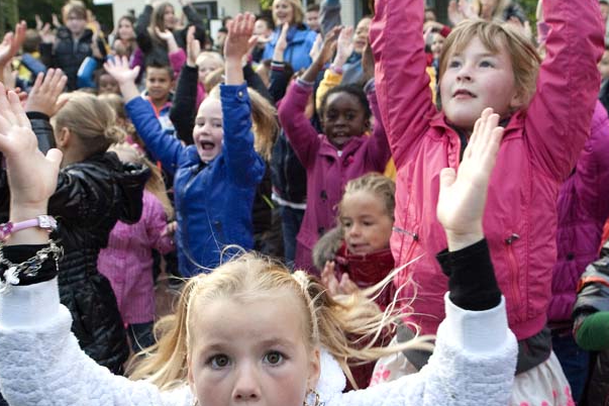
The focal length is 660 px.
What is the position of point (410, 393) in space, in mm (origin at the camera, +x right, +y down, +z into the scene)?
(219, 393, 1349)

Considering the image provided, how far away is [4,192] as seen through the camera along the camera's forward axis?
240cm

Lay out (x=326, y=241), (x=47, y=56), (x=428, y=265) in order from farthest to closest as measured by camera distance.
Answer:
(x=47, y=56) > (x=326, y=241) > (x=428, y=265)

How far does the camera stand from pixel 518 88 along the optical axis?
2085 millimetres

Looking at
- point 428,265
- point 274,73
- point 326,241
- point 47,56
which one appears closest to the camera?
point 428,265

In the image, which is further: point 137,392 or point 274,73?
point 274,73

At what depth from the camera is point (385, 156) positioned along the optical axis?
3.65 metres

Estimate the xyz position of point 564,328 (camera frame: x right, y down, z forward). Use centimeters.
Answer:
(113, 55, 284)

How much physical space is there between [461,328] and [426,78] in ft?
3.87

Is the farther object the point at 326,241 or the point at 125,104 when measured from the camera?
the point at 125,104

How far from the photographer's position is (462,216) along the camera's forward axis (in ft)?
3.88

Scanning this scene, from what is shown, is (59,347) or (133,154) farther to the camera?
(133,154)

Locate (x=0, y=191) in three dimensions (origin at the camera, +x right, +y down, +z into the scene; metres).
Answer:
(-1.09, -0.04, 2.38)

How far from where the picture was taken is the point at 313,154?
391cm

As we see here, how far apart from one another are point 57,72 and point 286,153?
197cm

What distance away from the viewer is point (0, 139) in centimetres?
131

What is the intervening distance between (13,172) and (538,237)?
1.41 meters

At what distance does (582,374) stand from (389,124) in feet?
5.40

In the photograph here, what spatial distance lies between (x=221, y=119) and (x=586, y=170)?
1712 mm

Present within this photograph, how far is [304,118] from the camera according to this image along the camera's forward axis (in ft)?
12.6

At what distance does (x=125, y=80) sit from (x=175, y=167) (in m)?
0.55

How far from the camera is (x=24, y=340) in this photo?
120 centimetres

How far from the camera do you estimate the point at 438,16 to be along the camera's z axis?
1949cm
